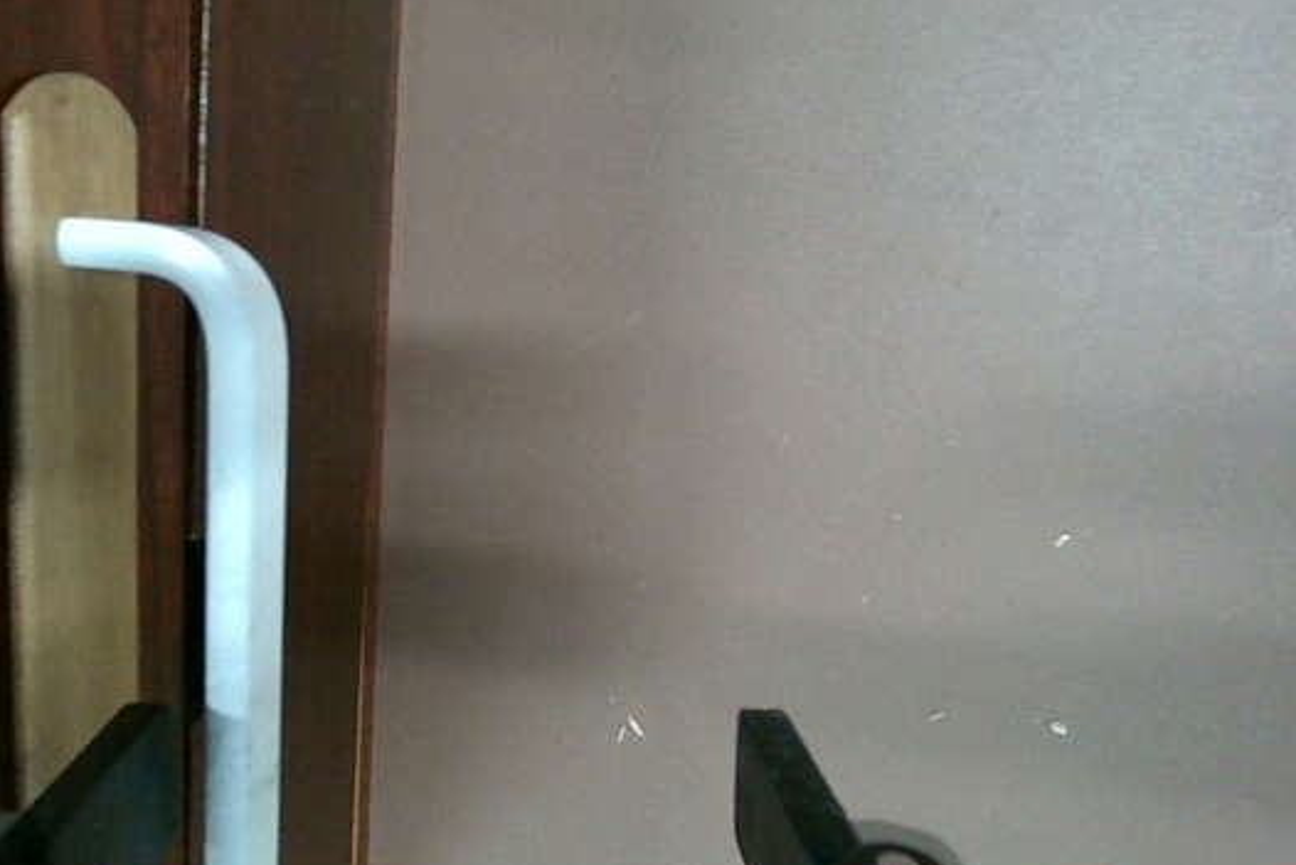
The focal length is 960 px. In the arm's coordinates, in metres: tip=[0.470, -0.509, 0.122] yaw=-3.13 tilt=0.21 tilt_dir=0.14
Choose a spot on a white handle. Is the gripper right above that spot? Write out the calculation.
White handle: at (230, 292)
Going straight down, the gripper lands at: (570, 555)
Gap right in the image ≈ -0.026 m
Gap up in the image ≈ 0.080 m
Image right, in the arm's axes = (cos(yaw), sin(yaw)) = (cos(-3.13), sin(-3.13)) = (-1.000, -0.012)
Image up, in the arm's axes = (-sin(yaw), cos(yaw)) = (0.012, -1.000)
Move = gap right * image right + gap up * image up = -0.026 * (-1.000, -0.012) + 0.080 * (0.012, -1.000) = (0.027, -0.080) m
New position = tip + move = (0.470, -0.509) + (0.027, -0.080) = (0.497, -0.589) m
Length of the move = sqrt(0.027^2 + (-0.080)^2) = 0.084 m
Lined up (within 0.02 m)? 0.084 >= 0.02, so no
